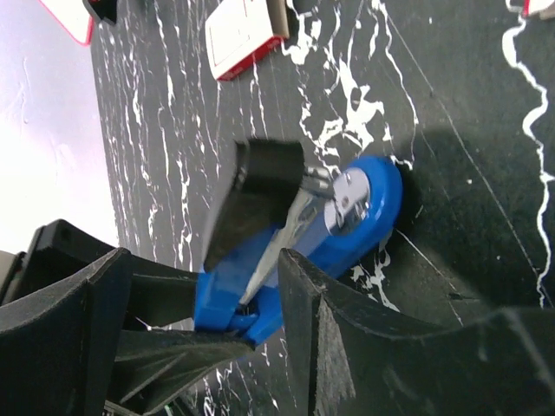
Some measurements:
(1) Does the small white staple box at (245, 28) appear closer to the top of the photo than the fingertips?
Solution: yes
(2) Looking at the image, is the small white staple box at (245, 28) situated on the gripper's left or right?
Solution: right
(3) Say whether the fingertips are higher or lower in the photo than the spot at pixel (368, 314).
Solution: higher
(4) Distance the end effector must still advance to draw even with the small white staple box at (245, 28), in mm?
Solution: roughly 126 mm
